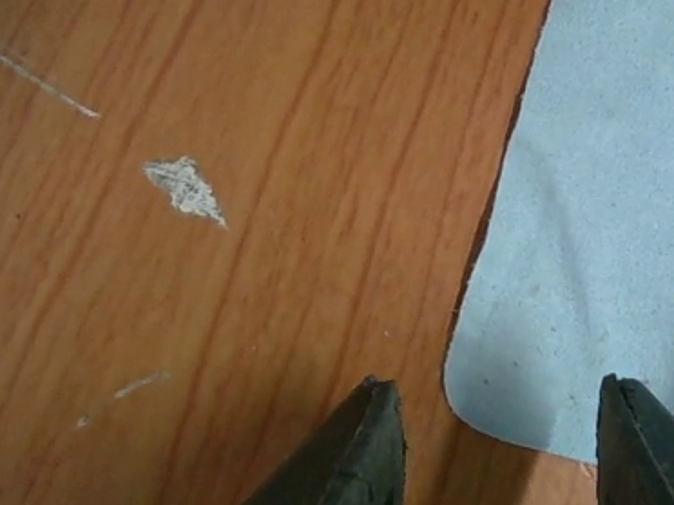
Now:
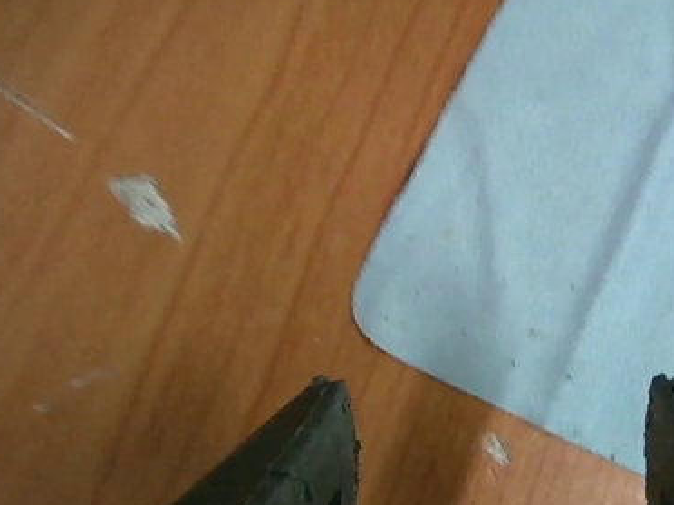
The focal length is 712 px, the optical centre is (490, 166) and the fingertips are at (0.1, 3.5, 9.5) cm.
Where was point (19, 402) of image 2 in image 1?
[57, 418]
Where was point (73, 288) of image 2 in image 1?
[110, 286]
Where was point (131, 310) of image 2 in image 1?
[177, 307]
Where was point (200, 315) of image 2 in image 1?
[254, 310]
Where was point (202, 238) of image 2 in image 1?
[250, 224]
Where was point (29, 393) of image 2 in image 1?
[69, 407]
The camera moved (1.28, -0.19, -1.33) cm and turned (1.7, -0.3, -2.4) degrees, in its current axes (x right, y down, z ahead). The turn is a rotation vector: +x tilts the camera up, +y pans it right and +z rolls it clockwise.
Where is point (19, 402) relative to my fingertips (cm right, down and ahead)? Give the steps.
In image 1: (57, 418)
Lens distortion: small
Without the rotation = (57, 418) rotated by (-1.7, 0.3, 2.4) degrees = (47, 423)
Disparity in x = 47 - 19 = 28 px
Pixels from centre = 47 - 490 = -443 px
Depth = (focal length × move right - pixels from centre × move ahead) / disparity = (712 × 1.28 - (-443) × (-1.33)) / 28 = (911.36 - 589.19) / 28 = 322.17 / 28 = 11.5 cm
Right of the camera = (x - centre x) × depth / focal length = (19 - 490) × 11.5 / 712 = -7.6 cm
Down from the camera = (y - centre y) × depth / focal length = (402 - 166) × 11.5 / 712 = 3.8 cm
Offset = (right, down, depth) - fingertips = (-7.6, 3.8, 11.5) - (0.1, 3.5, 9.5) = (-7.7, 0.3, 2.0) cm
Between the fingers? no
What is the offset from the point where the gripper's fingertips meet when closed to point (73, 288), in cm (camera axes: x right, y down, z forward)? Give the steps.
In image 1: (110, 286)
Lens distortion: small
Without the rotation = (110, 286) rotated by (-1.7, 0.3, 2.4) degrees = (108, 291)
Disparity in x = 108 - 73 = 35 px
Pixels from centre = 108 - 490 = -382 px
Depth = (focal length × move right - pixels from centre × move ahead) / disparity = (712 × 1.28 - (-382) × (-1.33)) / 35 = (911.36 - 508.06) / 35 = 403.3 / 35 = 11.5 cm
Right of the camera = (x - centre x) × depth / focal length = (73 - 490) × 11.5 / 712 = -6.7 cm
Down from the camera = (y - centre y) × depth / focal length = (288 - 166) × 11.5 / 712 = 2.0 cm
Offset = (right, down, depth) - fingertips = (-6.7, 2.0, 11.5) - (0.1, 3.5, 9.5) = (-6.8, -1.5, 2.0) cm
Between the fingers? no
